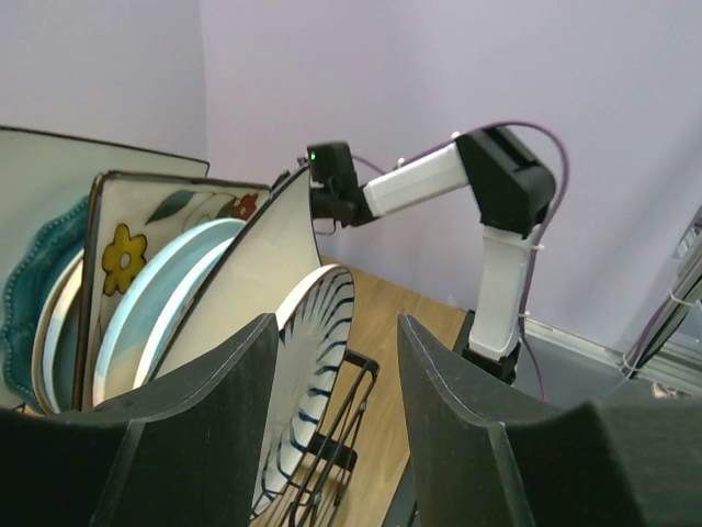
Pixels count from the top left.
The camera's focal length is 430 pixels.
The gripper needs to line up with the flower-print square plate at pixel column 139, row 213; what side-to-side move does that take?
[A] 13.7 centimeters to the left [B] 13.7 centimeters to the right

[A]

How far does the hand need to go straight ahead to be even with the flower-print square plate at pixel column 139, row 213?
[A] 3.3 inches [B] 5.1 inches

[B]

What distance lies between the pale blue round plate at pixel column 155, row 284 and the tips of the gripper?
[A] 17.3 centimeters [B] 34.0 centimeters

[A]

